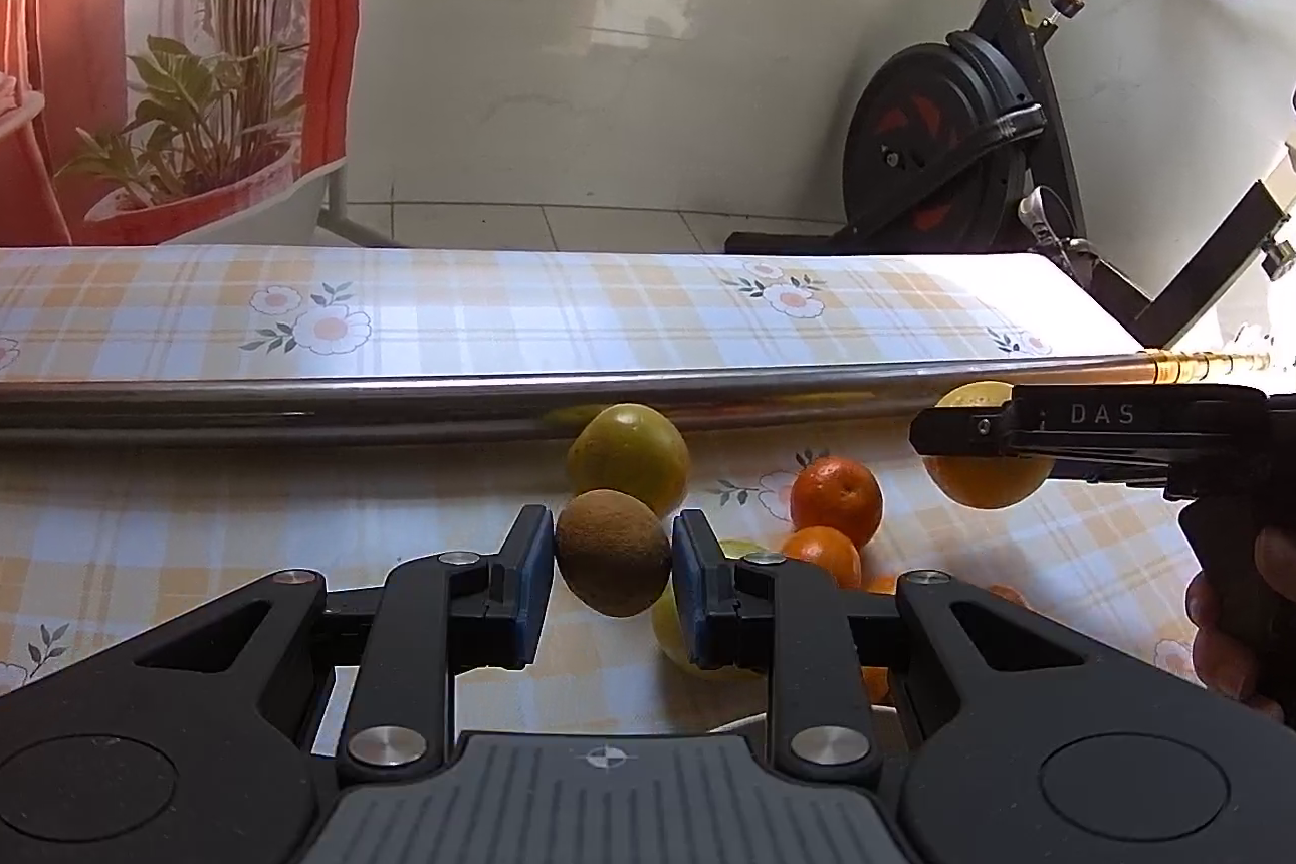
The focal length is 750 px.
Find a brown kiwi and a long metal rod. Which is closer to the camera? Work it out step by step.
Brown kiwi: at (613, 554), depth ≈ 13.8 cm
Long metal rod: at (462, 409), depth ≈ 29.6 cm
Depths: 13.8 < 29.6
Closer: brown kiwi
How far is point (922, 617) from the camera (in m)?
0.084
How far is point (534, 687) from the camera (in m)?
0.229
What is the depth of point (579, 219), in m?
1.499
